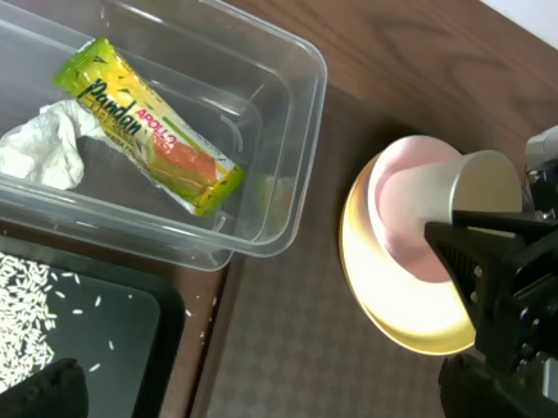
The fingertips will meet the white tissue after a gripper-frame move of 13.3 centimetres left, 0.4 centimetres up and 17.0 centimetres forward.
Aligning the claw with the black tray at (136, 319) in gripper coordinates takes 8.6 centimetres left and 10.9 centimetres down.
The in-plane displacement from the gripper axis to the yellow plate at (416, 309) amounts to 13.7 centimetres right and 15.2 centimetres down.
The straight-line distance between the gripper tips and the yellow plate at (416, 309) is 30.8 centimetres.
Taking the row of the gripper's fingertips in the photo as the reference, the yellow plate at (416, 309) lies above it.
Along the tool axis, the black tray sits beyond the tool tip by 16.0 centimetres.
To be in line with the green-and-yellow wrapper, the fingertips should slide 7.7 centimetres left.
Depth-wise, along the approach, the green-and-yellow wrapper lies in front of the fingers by 21.9 centimetres.
